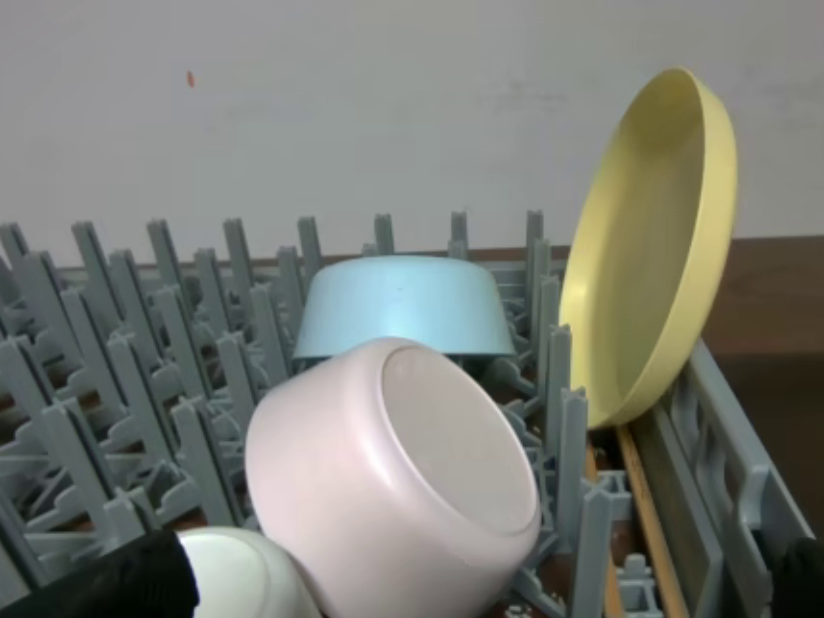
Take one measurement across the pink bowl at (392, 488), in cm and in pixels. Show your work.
Actual span ≈ 10.0 cm
Edges: (307, 373), (484, 607)
Span in the image = √((484 − 307)² + (607 − 373)²) = 293 px
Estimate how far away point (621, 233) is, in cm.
38.0
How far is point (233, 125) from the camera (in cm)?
54.7
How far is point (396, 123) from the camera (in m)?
0.55
